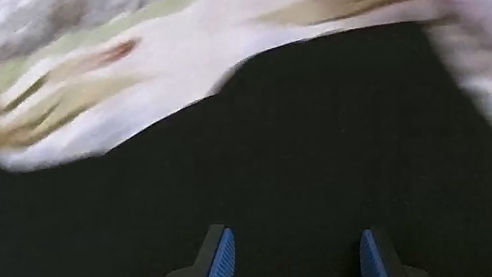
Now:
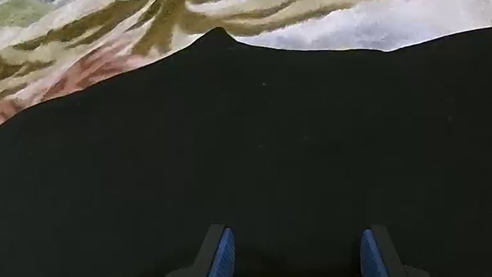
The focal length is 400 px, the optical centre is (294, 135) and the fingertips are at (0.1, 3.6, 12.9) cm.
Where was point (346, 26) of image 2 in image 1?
[86, 128]
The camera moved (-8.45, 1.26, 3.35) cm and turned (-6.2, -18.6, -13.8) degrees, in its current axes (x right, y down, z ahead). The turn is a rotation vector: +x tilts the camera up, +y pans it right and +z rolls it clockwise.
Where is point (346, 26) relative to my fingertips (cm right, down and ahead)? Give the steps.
Match in image 1: (86, 128)
Lens distortion: too large to triangulate
Depth: about 26.1 cm
Right of the camera: about 3.5 cm
Down from the camera: about -7.4 cm
Offset = (right, down, depth) - fingertips = (3.5, -7.4, 26.1) - (0.1, 3.6, 12.9) = (3.4, -11.0, 13.2) cm
Between the fingers? no
